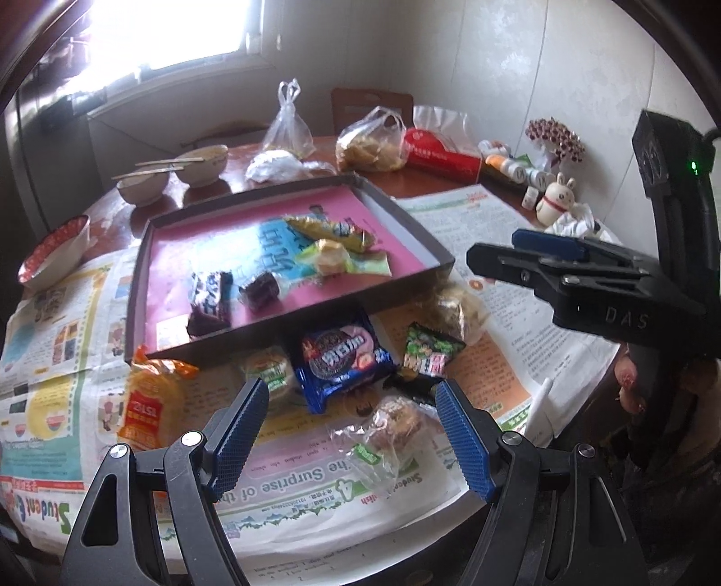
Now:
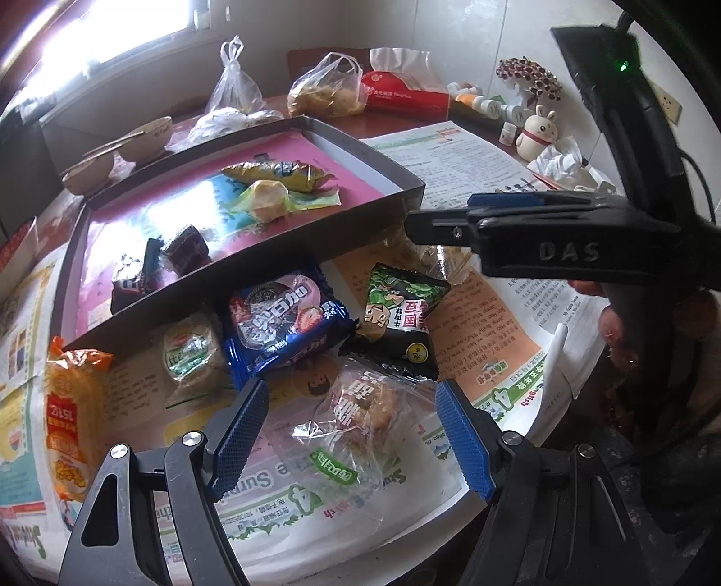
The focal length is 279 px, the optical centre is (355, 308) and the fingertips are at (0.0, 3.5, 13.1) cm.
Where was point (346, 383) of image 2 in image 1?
[383, 403]
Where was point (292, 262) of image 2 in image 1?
[349, 313]
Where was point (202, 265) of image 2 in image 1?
[280, 308]
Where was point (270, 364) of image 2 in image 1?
[336, 390]
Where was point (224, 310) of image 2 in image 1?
[295, 345]
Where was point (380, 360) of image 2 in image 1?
[412, 394]
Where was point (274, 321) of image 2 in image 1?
[338, 360]
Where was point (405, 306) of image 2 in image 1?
[433, 357]
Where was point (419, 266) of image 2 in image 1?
[444, 327]
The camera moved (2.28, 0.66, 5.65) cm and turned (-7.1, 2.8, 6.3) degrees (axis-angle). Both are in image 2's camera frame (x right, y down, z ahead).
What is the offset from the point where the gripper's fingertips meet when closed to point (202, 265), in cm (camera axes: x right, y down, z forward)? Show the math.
In image 1: (280, 308)
Lens distortion: too large to triangulate
Depth ≈ 17.3 cm
Right of the camera ≈ -10.7 cm
Down from the camera ≈ -3.0 cm
From the fingertips = (right, down, depth) - fingertips = (-10.7, -3.0, 17.3) - (0.0, 3.5, 13.1) = (-10.7, -6.5, 4.2) cm
Is that point where the fingertips would close? no
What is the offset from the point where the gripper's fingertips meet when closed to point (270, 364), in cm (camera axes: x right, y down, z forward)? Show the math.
In image 1: (336, 390)
Lens distortion: small
Corrected for the turn = (336, 390) rotated by (7.1, -2.8, -6.3) degrees = (330, 356)
Shift in x = 330 - 270 = 60 px
Pixels from centre = 330 - 355 = -25 px
Depth = (focal length · move right - pixels from centre · move ahead) / shift = (279 · 2.28 - (-25) · 5.65) / 60 = (636.12 - (-141.25)) / 60 = 777.37 / 60 = 13.0 cm
Right of the camera ≈ -4.1 cm
Down from the camera ≈ 2.7 cm
From the fingertips = (right, down, depth) - fingertips = (-4.1, 2.7, 13.0) - (0.0, 3.5, 13.1) = (-4.1, -0.8, -0.1) cm
Is that point where the fingertips would close? maybe
